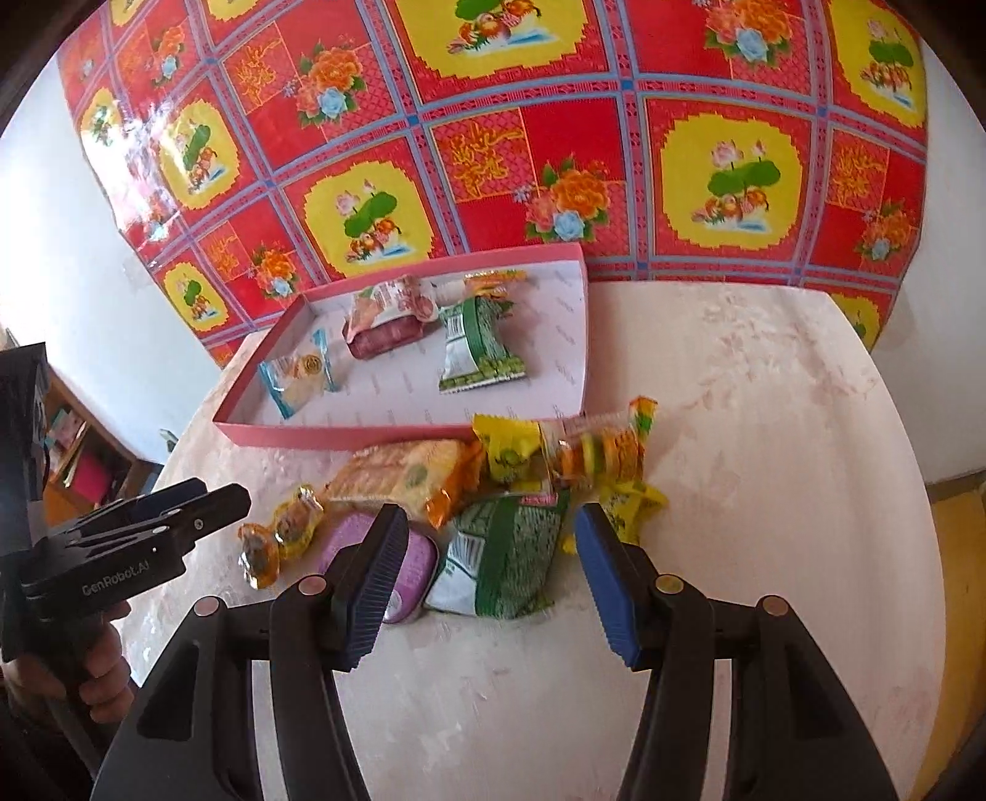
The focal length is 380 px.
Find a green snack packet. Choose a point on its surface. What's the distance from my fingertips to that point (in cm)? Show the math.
Where the fingertips would meet: pixel (496, 517), depth: about 12.9 cm
Green snack packet: pixel (477, 360), depth: about 22.3 cm
Forward = object depth - fingertip depth = 22.3 - 12.9 = 9.4 cm
Right of the fingertips: about -1.0 cm
Down from the fingertips: about -6.8 cm
Total distance = sqrt(forward^2 + right^2 + down^2) = sqrt(9.4^2 + (-1.0)^2 + (-6.8)^2) = 11.6 cm
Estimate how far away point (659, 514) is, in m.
0.158
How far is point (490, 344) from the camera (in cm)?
21.8
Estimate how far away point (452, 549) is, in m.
0.151
